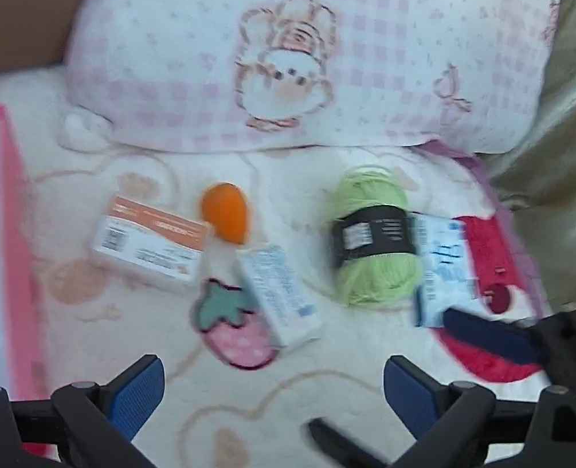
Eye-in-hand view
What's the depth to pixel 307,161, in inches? 17.5
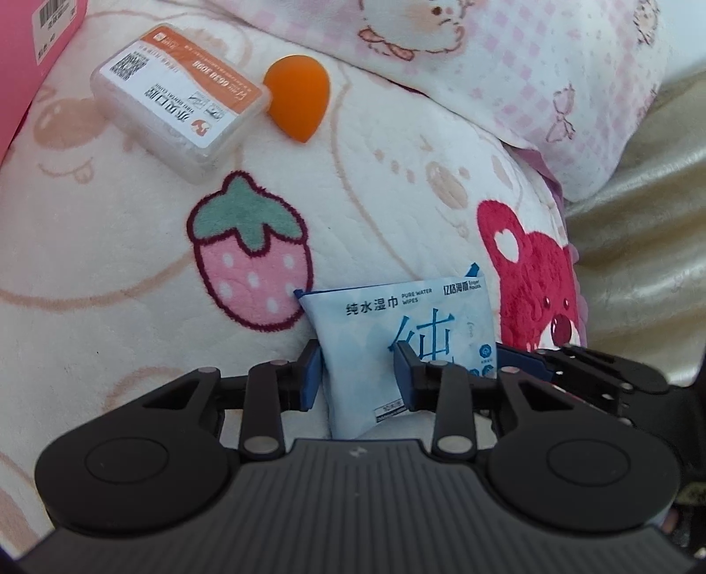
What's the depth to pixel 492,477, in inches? 1.9
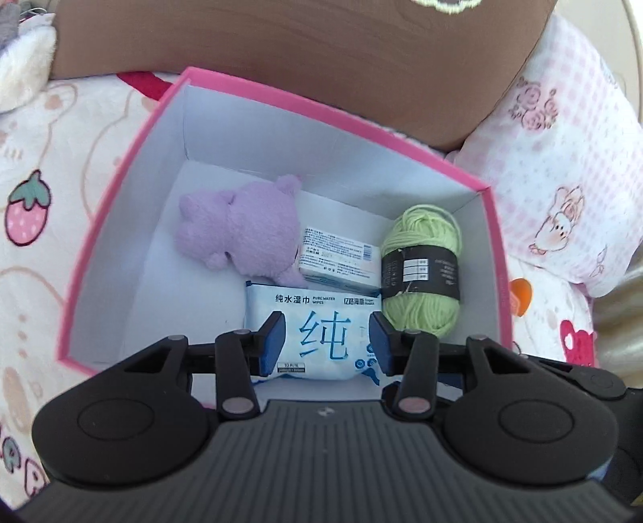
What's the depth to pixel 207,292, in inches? 9.3
